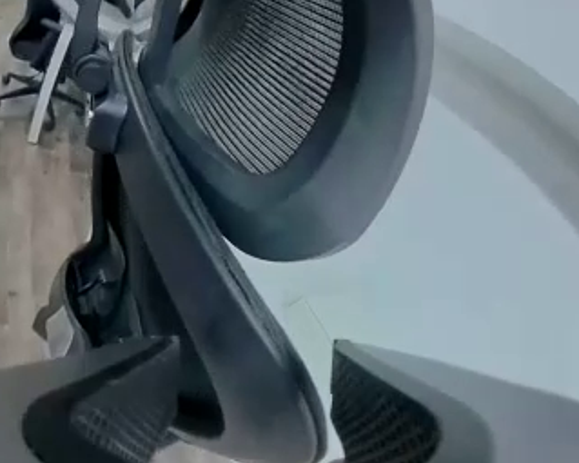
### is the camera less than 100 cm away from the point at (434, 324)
yes

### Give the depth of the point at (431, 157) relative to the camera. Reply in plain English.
Approximately 76.8 cm.

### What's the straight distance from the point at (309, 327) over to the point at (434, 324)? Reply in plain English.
Around 37.8 cm.

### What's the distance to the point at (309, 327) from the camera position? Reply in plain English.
It's 68.3 cm away.

